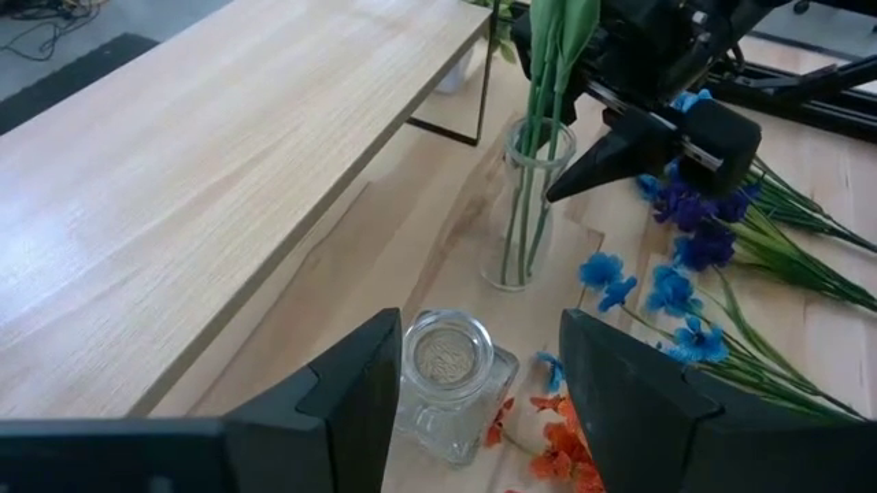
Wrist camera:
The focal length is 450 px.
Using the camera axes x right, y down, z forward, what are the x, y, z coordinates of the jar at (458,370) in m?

0.008, 0.056, 0.209

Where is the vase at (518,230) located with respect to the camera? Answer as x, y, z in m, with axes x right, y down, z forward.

0.057, -0.015, 0.330

